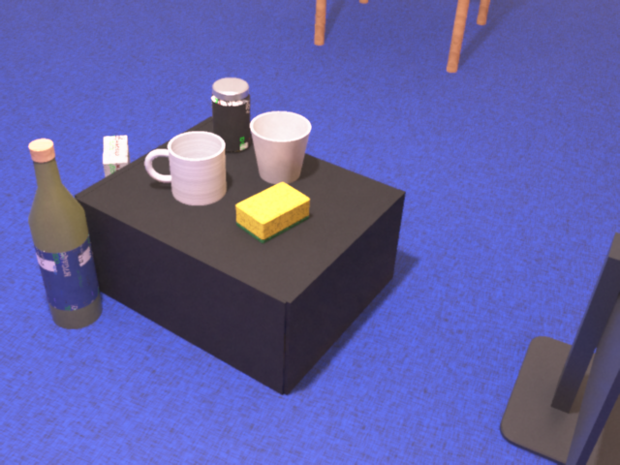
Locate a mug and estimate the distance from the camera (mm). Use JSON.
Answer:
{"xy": [194, 173], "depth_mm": 1007}

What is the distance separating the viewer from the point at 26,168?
1420 millimetres

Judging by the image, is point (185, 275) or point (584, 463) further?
point (185, 275)

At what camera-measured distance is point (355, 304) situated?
1088mm

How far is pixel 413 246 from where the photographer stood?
1271 mm

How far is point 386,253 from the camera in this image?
1122 mm

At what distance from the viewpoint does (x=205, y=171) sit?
39.72 inches

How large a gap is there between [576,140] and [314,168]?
767mm

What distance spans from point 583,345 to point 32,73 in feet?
4.768

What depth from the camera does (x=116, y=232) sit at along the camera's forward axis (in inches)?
40.31

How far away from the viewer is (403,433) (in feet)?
3.112

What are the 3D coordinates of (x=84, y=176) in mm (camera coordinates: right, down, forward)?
(-448, -111, 1404)

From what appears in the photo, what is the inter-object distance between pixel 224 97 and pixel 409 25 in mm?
1180

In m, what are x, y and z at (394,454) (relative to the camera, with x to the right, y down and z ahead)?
(0.111, 0.290, 0.921)

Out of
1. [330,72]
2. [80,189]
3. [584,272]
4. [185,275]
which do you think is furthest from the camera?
[330,72]

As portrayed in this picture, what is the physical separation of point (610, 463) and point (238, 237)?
0.572m

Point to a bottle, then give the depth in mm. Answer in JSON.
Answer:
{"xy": [62, 245], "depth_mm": 978}

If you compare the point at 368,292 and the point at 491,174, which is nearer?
the point at 368,292

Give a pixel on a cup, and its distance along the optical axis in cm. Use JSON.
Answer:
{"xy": [280, 153], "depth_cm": 104.8}

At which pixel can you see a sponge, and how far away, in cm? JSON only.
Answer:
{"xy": [272, 212], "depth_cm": 97.1}

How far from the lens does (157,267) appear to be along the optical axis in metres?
1.010
